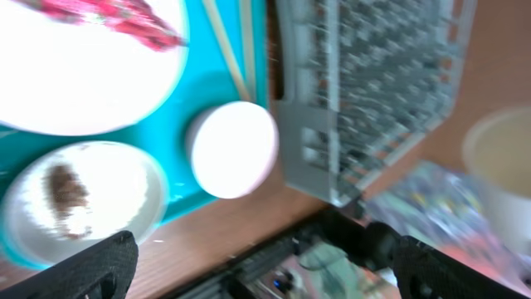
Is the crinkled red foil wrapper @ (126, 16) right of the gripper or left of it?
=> Left.
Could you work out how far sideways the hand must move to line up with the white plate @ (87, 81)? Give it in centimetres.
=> 16.2 cm to the left.
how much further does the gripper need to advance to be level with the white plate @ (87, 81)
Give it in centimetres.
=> ~17.3 cm.
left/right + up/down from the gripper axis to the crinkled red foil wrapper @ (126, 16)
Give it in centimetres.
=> 11.1 cm to the left, 7.5 cm up.
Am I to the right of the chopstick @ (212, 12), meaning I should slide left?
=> Yes.
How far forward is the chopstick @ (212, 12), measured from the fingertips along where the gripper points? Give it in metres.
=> ~0.269 m.
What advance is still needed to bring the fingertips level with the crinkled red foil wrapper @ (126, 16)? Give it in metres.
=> ~0.166 m.
